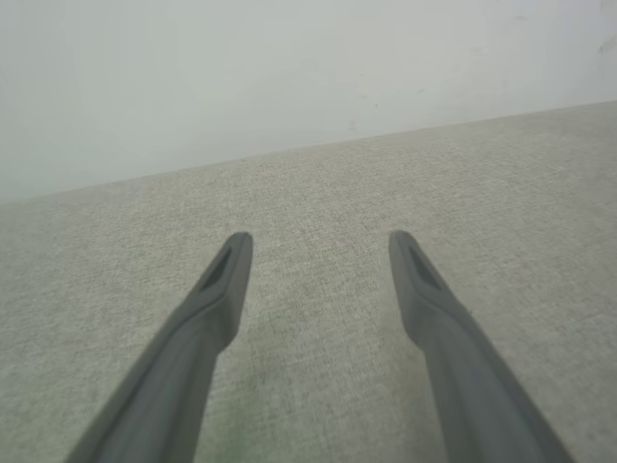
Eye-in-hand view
Would you say the spot at x=287, y=323 sits under 0.06 meters away from the camera? No
Would you say the spot at x=236, y=260 sits under 0.05 meters away from the camera? No
Would you say the spot at x=249, y=229 sits under 0.1 meters away from the camera? No
